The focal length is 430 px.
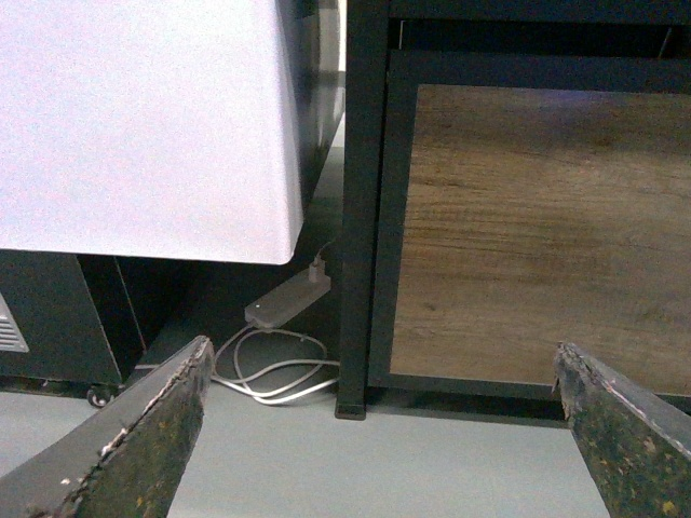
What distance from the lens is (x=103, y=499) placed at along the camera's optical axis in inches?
2.49

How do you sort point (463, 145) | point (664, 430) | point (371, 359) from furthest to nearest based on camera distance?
point (371, 359) → point (463, 145) → point (664, 430)

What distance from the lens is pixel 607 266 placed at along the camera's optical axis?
1.660 feet

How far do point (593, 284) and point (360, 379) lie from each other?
359 millimetres

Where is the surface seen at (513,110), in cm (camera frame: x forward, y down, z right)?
(42.7, -15.3, 16.8)

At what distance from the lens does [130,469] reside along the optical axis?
0.227 feet

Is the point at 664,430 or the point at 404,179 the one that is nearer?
the point at 664,430

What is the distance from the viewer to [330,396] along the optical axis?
764 millimetres

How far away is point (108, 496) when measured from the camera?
6.4 cm

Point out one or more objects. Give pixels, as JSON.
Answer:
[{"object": "white cabinet", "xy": [141, 120]}]

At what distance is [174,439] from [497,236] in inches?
18.58

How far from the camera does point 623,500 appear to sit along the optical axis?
7.9 cm

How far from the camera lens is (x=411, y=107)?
0.43 m

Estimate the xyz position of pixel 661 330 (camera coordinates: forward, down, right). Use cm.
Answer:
(54.9, 8.6, 40.8)

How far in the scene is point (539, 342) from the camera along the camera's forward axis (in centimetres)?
57.8

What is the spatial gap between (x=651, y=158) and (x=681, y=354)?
0.29m

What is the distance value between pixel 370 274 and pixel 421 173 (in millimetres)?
150

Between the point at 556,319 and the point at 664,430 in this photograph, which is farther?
the point at 556,319
